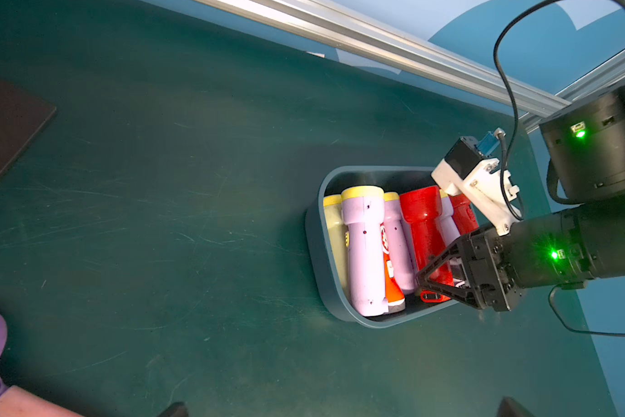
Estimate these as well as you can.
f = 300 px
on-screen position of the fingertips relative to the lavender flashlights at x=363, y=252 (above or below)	Below
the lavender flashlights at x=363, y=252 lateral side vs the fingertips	Right
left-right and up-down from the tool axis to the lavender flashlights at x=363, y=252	Right by 2cm, then down by 7cm
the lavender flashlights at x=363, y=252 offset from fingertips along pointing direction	19cm
